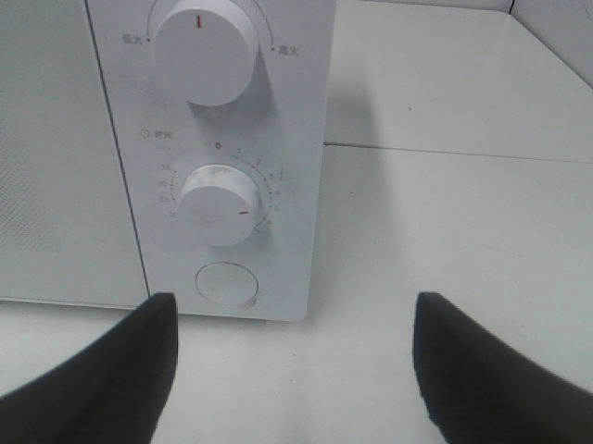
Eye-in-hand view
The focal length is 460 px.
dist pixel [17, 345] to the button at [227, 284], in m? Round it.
0.13 m
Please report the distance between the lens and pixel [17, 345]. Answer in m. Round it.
0.27 m
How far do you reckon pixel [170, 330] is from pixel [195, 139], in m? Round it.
0.11 m
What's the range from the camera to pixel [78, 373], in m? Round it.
0.08 m
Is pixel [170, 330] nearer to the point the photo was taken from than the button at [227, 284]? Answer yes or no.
yes
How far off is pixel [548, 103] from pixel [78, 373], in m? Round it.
0.66 m
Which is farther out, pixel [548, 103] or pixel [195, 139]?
pixel [548, 103]
